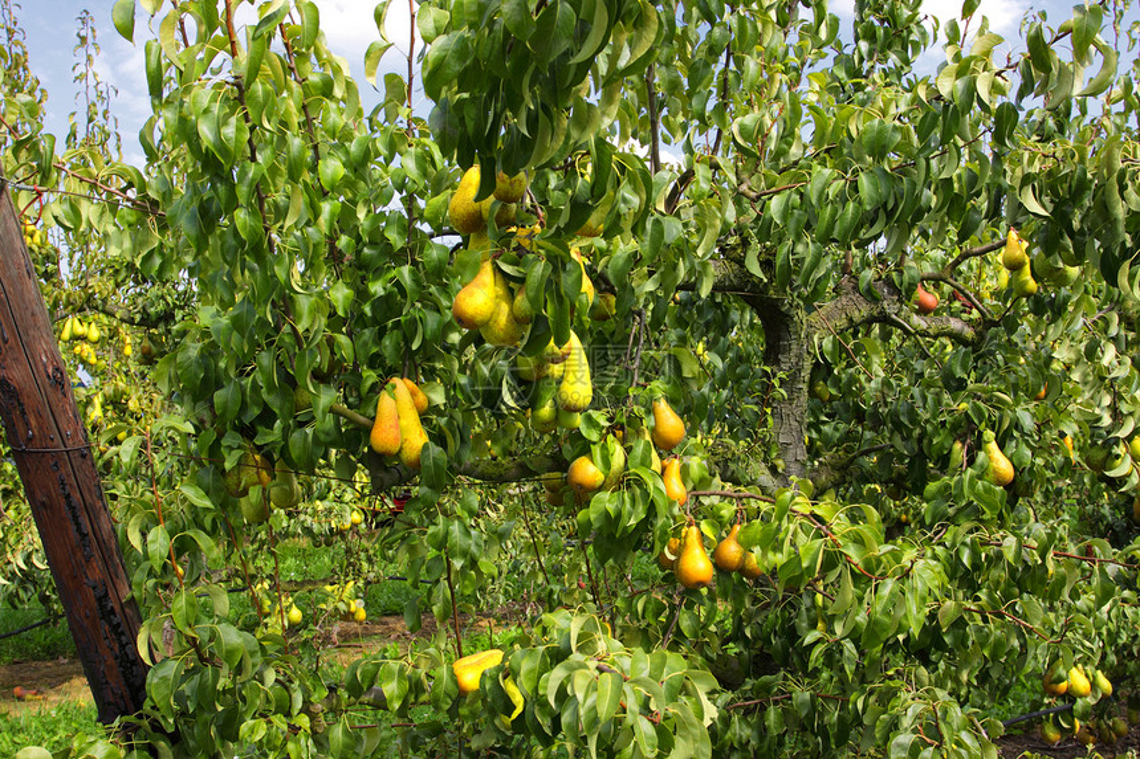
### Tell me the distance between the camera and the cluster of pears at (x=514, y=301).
Roughly 135 cm.

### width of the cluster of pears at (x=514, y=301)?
Just about 18 cm.

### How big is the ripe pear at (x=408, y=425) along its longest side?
Approximately 13 cm.

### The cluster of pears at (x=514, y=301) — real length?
Best guess, 35 cm.

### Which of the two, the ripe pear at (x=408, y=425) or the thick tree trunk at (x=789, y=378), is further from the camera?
I think the thick tree trunk.

